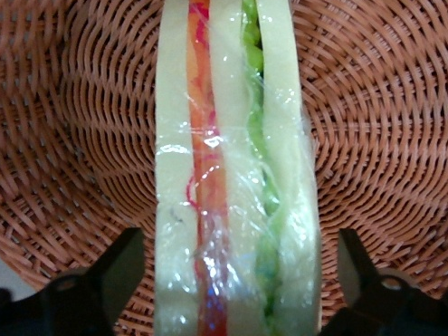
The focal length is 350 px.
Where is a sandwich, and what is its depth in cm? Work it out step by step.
Pixel: (237, 261)
Edges: (156, 152), (312, 152)
Size in pixels = 312 − 156 = 156 px
Actual size ≈ 5.0 cm
Distance from the camera = focal length × actual size / size in pixels = 350 × 5.0 / 156 = 11.2 cm
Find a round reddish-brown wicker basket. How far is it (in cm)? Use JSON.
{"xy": [424, 0], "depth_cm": 14.6}
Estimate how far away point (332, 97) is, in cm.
17.0
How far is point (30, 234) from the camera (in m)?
0.186
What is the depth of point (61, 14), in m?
0.166
